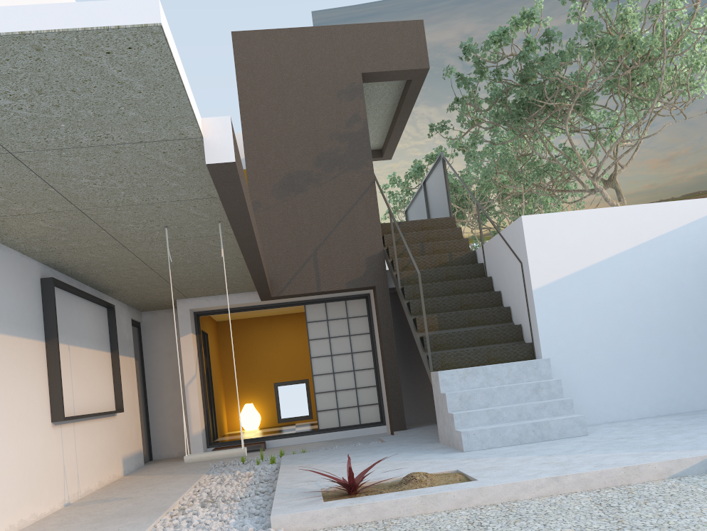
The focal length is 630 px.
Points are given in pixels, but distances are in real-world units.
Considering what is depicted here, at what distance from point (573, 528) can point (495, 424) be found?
270 cm

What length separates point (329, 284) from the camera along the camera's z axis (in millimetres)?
8537

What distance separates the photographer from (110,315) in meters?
7.48

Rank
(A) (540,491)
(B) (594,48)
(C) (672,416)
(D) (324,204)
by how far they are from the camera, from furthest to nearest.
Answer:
1. (D) (324,204)
2. (B) (594,48)
3. (C) (672,416)
4. (A) (540,491)

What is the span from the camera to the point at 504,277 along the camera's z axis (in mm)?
7357

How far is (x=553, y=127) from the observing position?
10.2m

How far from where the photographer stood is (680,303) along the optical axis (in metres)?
6.67

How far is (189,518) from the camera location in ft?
14.0

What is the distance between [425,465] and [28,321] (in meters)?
3.50

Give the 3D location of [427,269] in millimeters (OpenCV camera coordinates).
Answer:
(933, 58, 7953)

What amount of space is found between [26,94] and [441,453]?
4.25 m

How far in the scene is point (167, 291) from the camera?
25.8ft

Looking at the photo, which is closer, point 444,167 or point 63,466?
point 63,466

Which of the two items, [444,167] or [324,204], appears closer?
[324,204]

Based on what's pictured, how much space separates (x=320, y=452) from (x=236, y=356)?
524 cm

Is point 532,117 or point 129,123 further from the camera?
point 532,117

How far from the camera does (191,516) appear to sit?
4276 millimetres

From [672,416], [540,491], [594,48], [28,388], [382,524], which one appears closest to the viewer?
[382,524]

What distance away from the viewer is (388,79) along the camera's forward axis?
9.45 meters

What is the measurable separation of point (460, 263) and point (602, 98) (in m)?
14.7

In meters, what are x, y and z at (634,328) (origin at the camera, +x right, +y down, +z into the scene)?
(2.95, 0.66, 6.58)

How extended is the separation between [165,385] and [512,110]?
632 cm

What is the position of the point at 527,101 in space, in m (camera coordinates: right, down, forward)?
(2.39, -2.24, 8.90)
